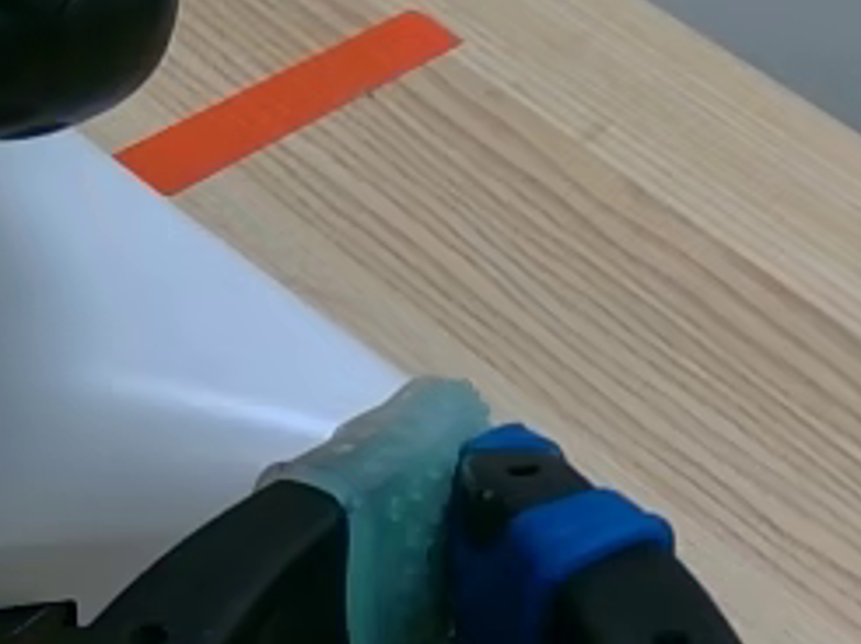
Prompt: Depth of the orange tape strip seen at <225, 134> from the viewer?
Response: 0.348 m from the camera.

